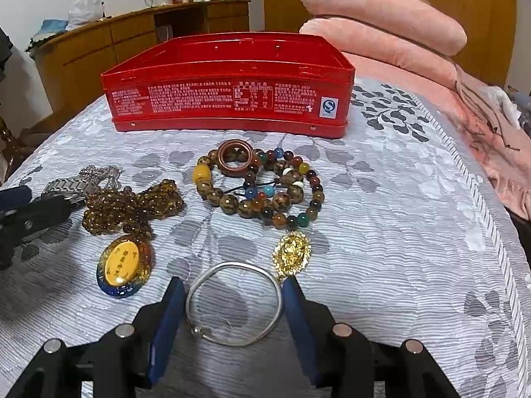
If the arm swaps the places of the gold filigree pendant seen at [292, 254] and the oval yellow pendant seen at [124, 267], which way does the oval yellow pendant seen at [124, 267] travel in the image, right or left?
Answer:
right
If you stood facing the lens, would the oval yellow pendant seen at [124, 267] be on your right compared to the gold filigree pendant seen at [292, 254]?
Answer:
yes
